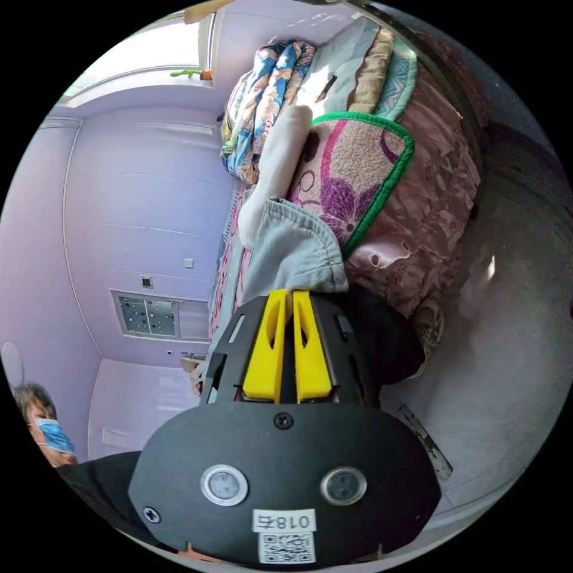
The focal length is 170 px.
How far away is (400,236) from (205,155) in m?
1.705

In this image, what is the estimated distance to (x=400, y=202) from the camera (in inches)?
7.15

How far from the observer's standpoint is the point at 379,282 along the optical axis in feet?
0.915

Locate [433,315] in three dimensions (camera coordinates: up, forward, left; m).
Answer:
(-0.056, 0.342, -0.379)

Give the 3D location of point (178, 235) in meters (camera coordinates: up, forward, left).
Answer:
(0.577, 1.408, 1.081)

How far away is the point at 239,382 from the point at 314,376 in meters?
0.031

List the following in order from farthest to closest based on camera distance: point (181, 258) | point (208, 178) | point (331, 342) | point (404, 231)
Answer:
point (181, 258)
point (208, 178)
point (404, 231)
point (331, 342)

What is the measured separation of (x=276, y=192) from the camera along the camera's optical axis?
0.254m

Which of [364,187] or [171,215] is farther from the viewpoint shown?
[171,215]

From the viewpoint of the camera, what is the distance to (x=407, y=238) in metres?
0.196

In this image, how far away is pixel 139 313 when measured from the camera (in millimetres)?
1709

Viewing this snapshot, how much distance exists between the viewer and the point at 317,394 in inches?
2.34

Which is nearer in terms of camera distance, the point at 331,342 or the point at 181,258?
the point at 331,342

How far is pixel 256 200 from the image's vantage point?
28.4 cm

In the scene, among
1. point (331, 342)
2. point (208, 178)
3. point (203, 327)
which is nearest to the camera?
point (331, 342)

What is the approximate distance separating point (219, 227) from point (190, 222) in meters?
0.304

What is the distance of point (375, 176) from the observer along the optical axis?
0.504 ft

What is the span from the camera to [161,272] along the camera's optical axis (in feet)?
5.070

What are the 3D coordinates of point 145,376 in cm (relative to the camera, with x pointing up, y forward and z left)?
(-141.3, 206.8, 244.1)

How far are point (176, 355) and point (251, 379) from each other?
3.016 m

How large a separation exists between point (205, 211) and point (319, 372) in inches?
68.25

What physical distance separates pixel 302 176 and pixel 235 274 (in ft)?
1.431

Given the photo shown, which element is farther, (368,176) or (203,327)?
(203,327)
